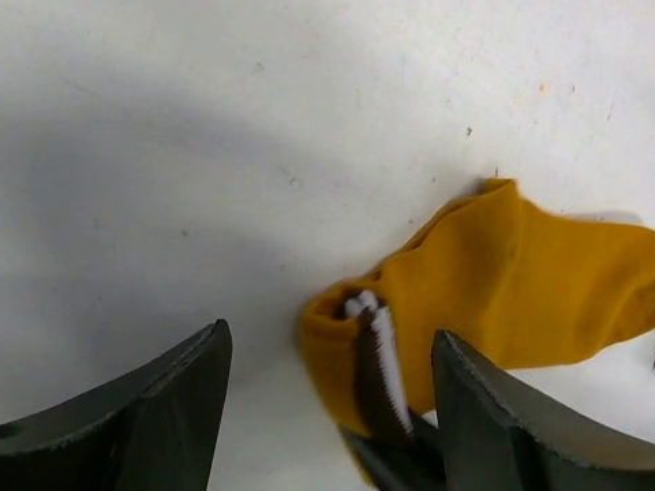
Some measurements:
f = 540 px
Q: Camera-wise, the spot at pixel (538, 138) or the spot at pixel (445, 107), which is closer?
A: spot at pixel (445, 107)
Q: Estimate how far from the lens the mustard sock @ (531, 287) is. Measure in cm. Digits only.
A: 24.6
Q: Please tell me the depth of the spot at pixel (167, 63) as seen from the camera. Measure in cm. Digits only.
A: 13.2
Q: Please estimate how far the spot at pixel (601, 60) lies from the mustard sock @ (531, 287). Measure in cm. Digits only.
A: 10.4
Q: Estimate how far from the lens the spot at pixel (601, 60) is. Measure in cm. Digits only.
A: 23.2
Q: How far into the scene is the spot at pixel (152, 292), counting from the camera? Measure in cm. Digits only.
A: 14.7
